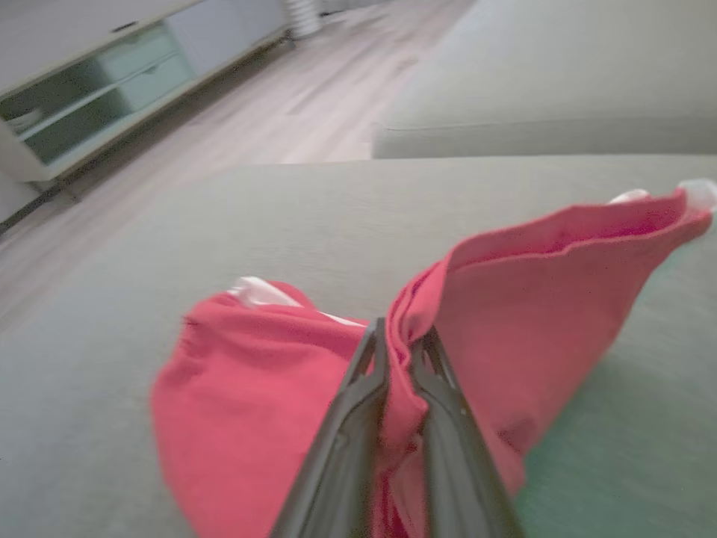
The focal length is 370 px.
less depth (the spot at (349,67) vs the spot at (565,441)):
spot at (565,441)
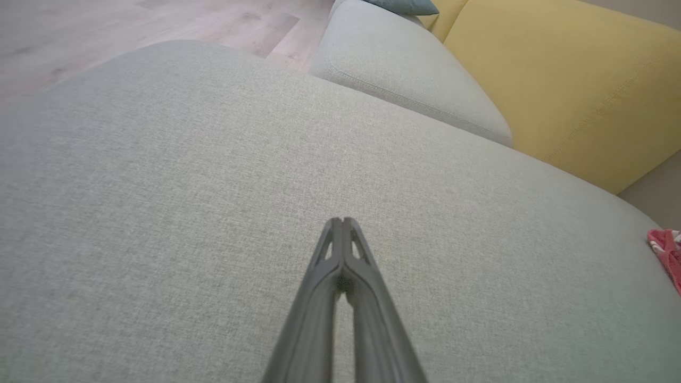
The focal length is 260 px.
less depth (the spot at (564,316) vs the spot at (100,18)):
spot at (564,316)
